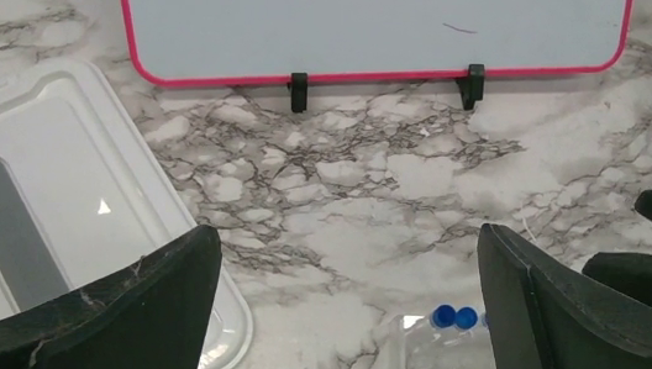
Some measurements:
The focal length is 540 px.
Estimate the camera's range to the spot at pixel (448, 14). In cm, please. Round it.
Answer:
43 centimetres.
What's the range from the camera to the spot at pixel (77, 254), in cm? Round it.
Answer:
39 centimetres.
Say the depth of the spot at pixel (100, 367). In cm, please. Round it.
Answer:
9 centimetres.
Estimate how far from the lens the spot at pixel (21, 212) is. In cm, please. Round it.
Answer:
40 centimetres.
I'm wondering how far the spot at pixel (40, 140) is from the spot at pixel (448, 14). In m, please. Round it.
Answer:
0.33 metres.
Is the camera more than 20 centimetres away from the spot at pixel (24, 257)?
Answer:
Yes.
